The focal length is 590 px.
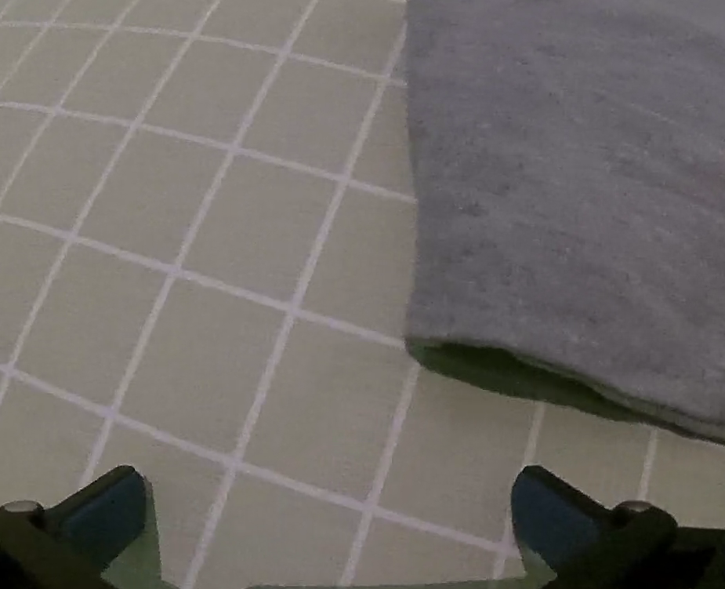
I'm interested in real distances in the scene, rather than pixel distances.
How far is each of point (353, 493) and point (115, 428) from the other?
0.069 metres

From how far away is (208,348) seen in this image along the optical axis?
0.526 feet

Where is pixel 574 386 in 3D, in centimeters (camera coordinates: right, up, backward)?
(6.2, -2.6, -16.1)

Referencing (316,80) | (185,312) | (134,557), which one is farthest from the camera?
(316,80)

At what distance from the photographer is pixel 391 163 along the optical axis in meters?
0.188

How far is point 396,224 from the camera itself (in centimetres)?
17.9

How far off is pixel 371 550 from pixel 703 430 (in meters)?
0.108

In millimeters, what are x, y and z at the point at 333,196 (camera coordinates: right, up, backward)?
(-9, 31, -181)

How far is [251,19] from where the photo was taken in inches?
8.39

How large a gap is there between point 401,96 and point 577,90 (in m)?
0.068

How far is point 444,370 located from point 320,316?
38 mm

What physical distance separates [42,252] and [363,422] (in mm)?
116

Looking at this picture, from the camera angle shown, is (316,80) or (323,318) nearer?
(323,318)

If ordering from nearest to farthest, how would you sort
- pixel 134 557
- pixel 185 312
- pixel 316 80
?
1. pixel 134 557
2. pixel 185 312
3. pixel 316 80

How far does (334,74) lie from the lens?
0.202m

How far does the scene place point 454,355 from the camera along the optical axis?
16.3 cm

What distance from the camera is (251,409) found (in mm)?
154

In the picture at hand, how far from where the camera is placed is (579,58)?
21.3 centimetres

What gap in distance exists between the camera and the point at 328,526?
14.3cm

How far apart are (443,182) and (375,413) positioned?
0.071 m

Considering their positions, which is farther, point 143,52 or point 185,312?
point 143,52

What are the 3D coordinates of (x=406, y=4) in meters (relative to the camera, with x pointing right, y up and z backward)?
(0.018, 0.120, -0.220)

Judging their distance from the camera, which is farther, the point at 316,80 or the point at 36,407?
the point at 316,80
